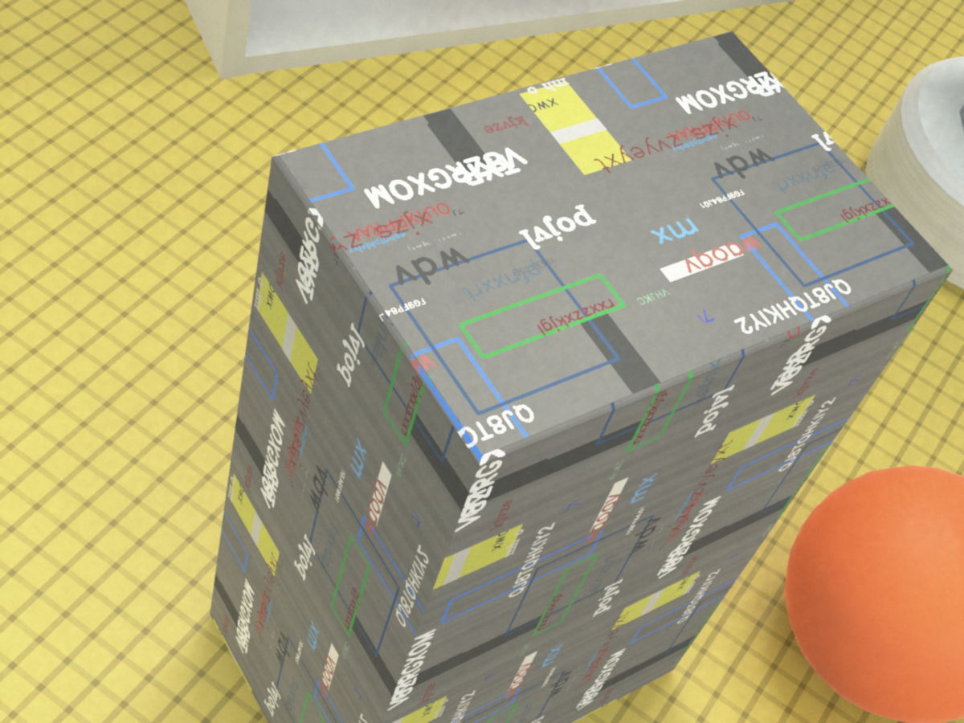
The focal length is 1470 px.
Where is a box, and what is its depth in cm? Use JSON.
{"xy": [543, 386], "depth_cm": 20.9}
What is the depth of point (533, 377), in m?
0.21
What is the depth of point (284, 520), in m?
0.28
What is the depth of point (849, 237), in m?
0.24
